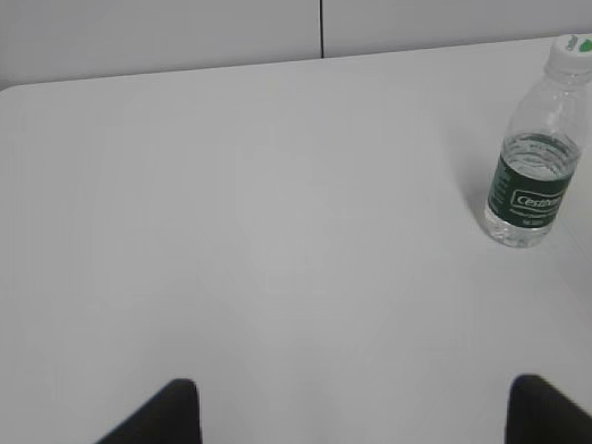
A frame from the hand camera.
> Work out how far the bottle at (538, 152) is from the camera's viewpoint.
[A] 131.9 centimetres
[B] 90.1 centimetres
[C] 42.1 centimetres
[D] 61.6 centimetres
[C]
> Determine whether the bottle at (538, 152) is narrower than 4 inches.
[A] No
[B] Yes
[B]
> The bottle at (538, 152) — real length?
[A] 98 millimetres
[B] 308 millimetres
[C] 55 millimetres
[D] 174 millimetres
[D]
